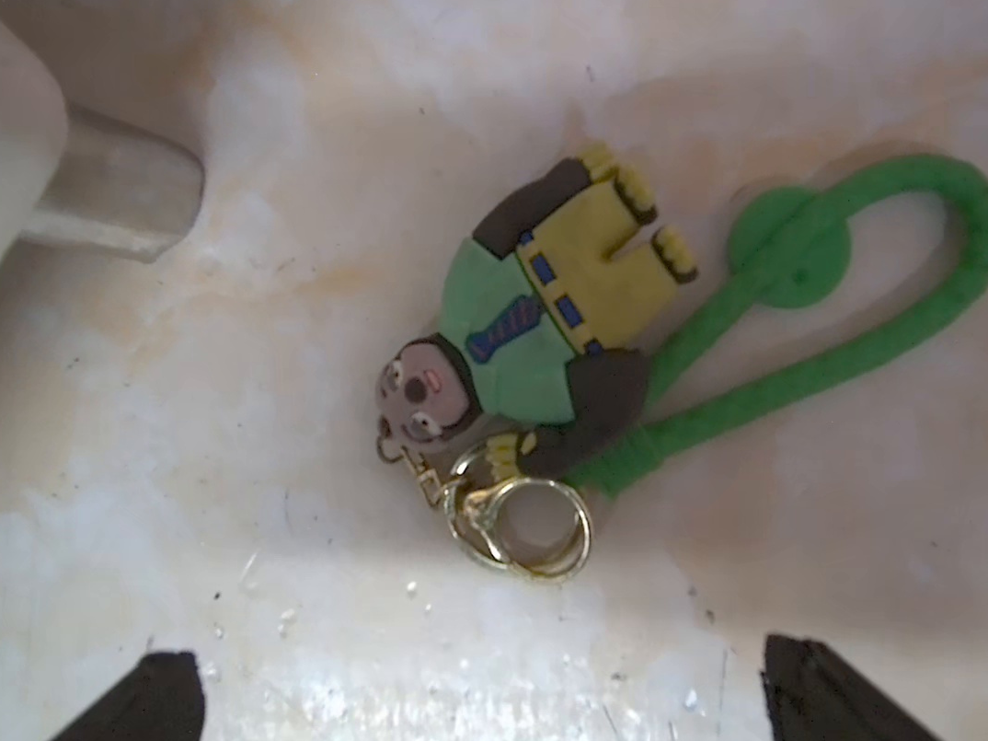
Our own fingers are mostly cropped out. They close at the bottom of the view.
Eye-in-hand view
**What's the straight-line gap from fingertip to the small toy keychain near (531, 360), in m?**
around 0.05 m

